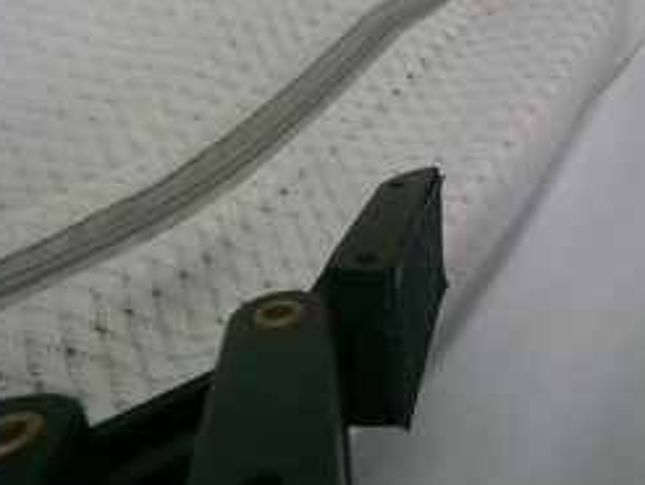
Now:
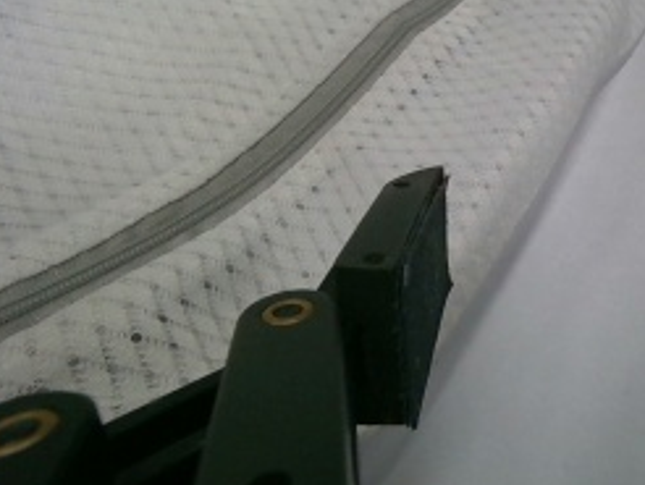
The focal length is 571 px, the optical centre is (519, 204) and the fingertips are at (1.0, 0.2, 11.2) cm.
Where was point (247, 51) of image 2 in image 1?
[221, 38]
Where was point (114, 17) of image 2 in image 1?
out of view
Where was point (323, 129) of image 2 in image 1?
[298, 127]
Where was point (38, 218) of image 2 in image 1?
out of view
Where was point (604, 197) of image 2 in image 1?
[592, 213]
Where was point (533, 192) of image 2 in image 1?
[519, 204]
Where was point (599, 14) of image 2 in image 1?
[597, 19]
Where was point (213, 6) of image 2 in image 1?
out of view
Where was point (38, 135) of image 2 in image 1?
out of view
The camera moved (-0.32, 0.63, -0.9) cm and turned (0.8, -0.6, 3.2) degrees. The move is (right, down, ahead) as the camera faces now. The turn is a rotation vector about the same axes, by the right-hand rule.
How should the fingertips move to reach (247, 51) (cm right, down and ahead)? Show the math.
Match in image 1: (221, 38)
Lens distortion: small
With the camera's turn undone = (221, 38) rotated by (-0.8, 0.6, -3.2) degrees = (221, 64)
Parallax in x = 221 - 247 = -26 px
Pixels from centre = 221 - 519 = -298 px
Depth = (focal length * move right - pixels from centre * move ahead) / parallax = (571 * (-0.32) - (-298) * (-0.9)) / (-26) = (-182.72 - 268.2) / (-26) = -450.92 / (-26) = 17.3 cm
Right of the camera = (x - centre x) * depth / focal length = (247 - 519) * 17.3 / 571 = -8.2 cm
Down from the camera = (y - centre y) * depth / focal length = (51 - 204) * 17.3 / 571 = -4.6 cm
Offset = (right, down, depth) - fingertips = (-8.2, -4.6, 17.3) - (1.0, 0.2, 11.2) = (-9.2, -4.8, 6.1) cm
Would closing now pinch that exact spot? no
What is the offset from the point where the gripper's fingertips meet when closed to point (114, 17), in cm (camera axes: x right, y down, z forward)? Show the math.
Match in image 1: out of view, so can't triangulate
Depth: about 16.7 cm
Right of the camera: about -12.0 cm
Down from the camera: about -5.6 cm
Offset = (right, down, depth) - fingertips = (-12.0, -5.6, 16.7) - (1.0, 0.2, 11.2) = (-13.0, -5.8, 5.5) cm
Would closing now pinch that exact spot? no
